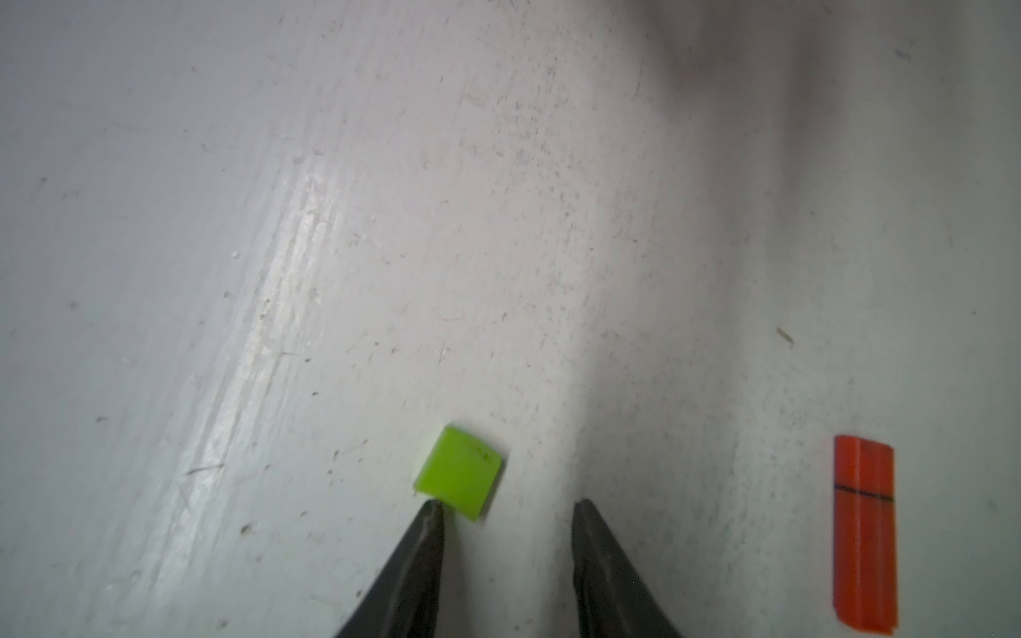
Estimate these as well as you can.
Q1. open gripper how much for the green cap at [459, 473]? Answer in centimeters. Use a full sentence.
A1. Width-wise, the green cap at [459, 473] comes in at 2.0 cm.

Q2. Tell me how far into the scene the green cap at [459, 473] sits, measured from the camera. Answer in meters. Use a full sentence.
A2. The distance between the lens and the green cap at [459, 473] is 0.098 m.

